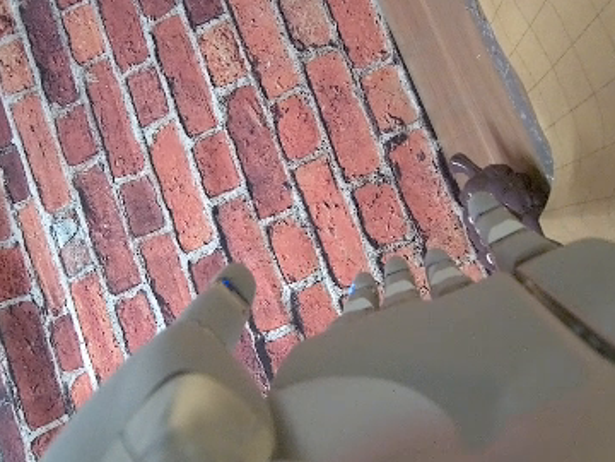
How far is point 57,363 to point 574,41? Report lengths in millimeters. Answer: 778 mm.
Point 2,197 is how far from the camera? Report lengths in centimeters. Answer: 68.6 cm.
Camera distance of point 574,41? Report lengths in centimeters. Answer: 17.3 cm.
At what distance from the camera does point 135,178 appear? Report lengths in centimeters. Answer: 61.4 cm.
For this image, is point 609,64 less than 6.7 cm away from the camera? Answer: No.
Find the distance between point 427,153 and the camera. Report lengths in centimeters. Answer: 52.0 cm.
